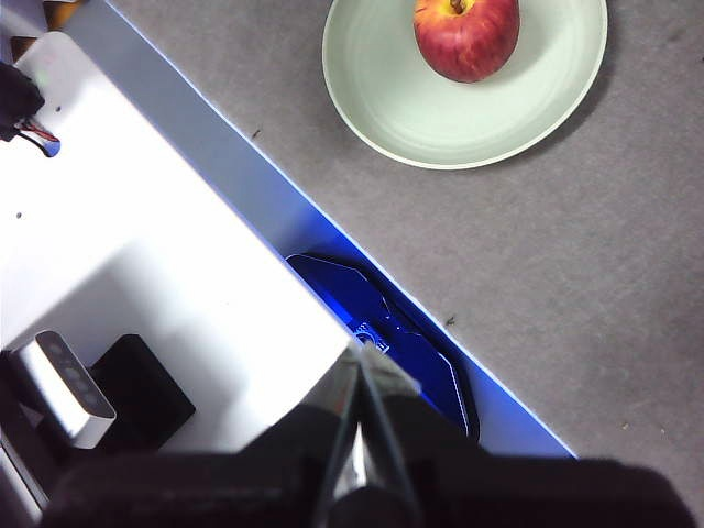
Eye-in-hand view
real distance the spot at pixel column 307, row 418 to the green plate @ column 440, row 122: 32 centimetres.
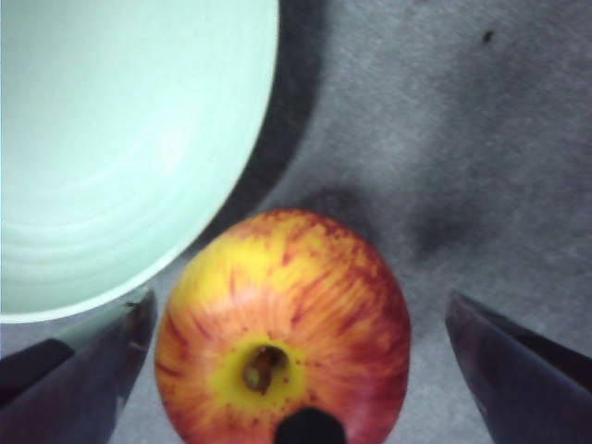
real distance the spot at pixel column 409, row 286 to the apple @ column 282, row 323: 8 centimetres.
